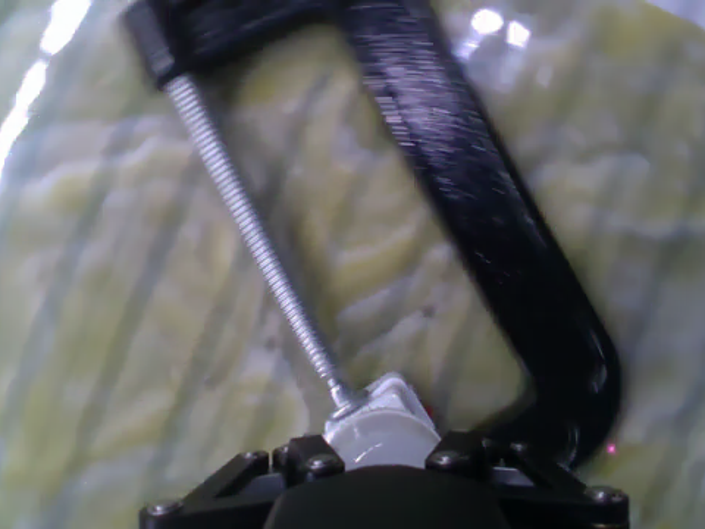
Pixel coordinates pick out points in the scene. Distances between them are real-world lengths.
Distance from point (116, 462) to point (378, 130)?
=> 0.213 m
Depth estimate for point (367, 166), please.
=> 0.337 m
What is the distance between the camera and point (121, 231)?
=> 0.344 m
How far apart, point to point, are point (367, 166) and point (121, 231)?
=> 0.129 m
Please give distance of point (47, 420) from point (80, 243).
=> 0.091 m
Is point (116, 462) in excess of 0.8 m from the lens?
=> no
Say the depth of point (378, 130).
=> 0.337 m
What is the depth value of point (80, 243)?
=> 0.346 m
